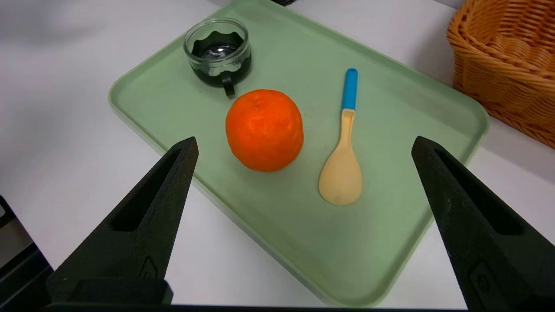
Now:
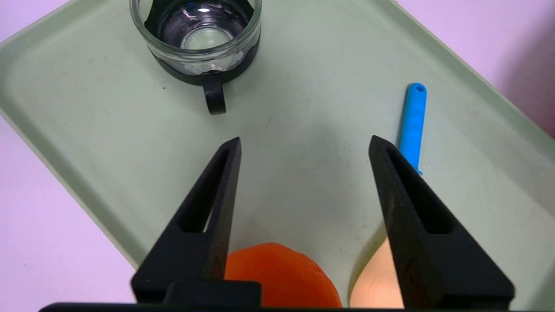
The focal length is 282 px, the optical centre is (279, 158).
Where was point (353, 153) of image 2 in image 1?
[314, 110]
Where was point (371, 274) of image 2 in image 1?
[328, 167]
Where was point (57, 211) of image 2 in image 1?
[144, 157]
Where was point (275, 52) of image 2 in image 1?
[263, 66]
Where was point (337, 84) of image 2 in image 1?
[301, 76]
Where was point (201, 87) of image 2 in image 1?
[221, 88]
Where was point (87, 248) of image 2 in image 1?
hidden
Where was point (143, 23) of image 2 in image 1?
[190, 53]
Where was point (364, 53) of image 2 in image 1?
[317, 58]
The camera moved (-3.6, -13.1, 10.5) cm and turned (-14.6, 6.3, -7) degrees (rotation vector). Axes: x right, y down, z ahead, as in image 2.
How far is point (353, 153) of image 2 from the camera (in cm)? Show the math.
Match in image 1: (314, 110)
Lens distortion: small
With the camera's turn undone = (314, 110) rotated by (14.6, -6.3, 7) degrees = (295, 35)
Parallax in y = 35 - 153 = -118 px
Pixels from centre = 35 - 158 = -123 px
Depth = (focal length * move down - pixels from centre * move ahead) / parallax = (282 * (-13.1) - (-123) * 10.5) / (-118) = (-3694.2 - (-1291.5)) / (-118) = -2402.7 / (-118) = 20.4 cm
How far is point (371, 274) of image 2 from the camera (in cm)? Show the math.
Match in image 1: (328, 167)
Lens distortion: small
With the camera's turn undone = (328, 167) rotated by (14.6, -6.3, 7) degrees = (300, 99)
Parallax in y = 99 - 274 = -175 px
Pixels from centre = 99 - 158 = -59 px
Depth = (focal length * move down - pixels from centre * move ahead) / parallax = (282 * (-13.1) - (-59) * 10.5) / (-175) = (-3694.2 - (-619.5)) / (-175) = -3074.7 / (-175) = 17.6 cm
